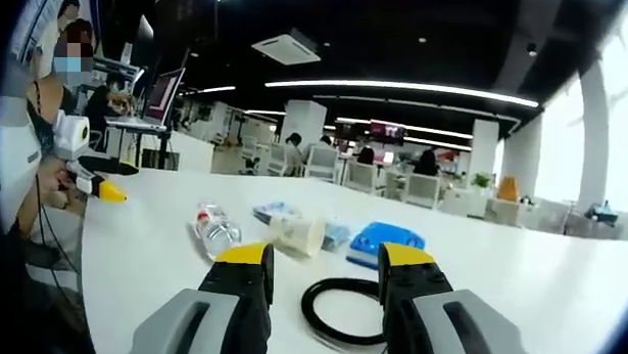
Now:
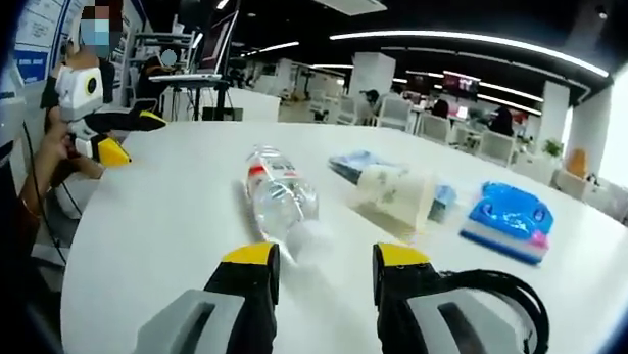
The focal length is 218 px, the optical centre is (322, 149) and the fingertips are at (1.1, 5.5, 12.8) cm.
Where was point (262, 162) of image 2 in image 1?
[207, 211]
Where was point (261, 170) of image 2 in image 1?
[206, 216]
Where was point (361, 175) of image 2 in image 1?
[271, 219]
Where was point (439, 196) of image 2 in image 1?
[331, 234]
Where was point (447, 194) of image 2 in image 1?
[340, 232]
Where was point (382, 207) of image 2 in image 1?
[285, 241]
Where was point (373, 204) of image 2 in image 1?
[279, 239]
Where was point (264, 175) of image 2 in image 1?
[208, 219]
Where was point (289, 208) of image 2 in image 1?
[223, 238]
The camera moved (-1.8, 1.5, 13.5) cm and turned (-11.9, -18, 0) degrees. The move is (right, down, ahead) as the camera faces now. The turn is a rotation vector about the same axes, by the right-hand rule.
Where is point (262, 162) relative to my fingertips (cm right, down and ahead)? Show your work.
Same point in image 1: (207, 211)
Lens distortion: too large to triangulate
Estimated depth ≈ 21.8 cm
Right of the camera = (x − centre x) × depth ÷ focal length = (262 − 322) × 21.8 ÷ 218 = -6.0 cm
Down from the camera = (y − centre y) × depth ÷ focal length = (162 − 149) × 21.8 ÷ 218 = 1.3 cm
From the fingertips = (right, down, depth) − fingertips = (-6.0, 1.3, 21.8) − (1.1, 5.5, 12.8) = (-7.1, -4.2, 9.0) cm
Between the fingers? no
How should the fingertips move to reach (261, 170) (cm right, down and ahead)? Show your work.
Same point in image 1: (206, 216)
Lens distortion: too large to triangulate
Estimated depth ≈ 20.4 cm
Right of the camera = (x − centre x) × depth ÷ focal length = (261 − 322) × 20.4 ÷ 218 = -5.7 cm
Down from the camera = (y − centre y) × depth ÷ focal length = (170 − 149) × 20.4 ÷ 218 = 2.0 cm
From the fingertips = (right, down, depth) − fingertips = (-5.7, 2.0, 20.4) − (1.1, 5.5, 12.8) = (-6.8, -3.5, 7.6) cm
Between the fingers? no
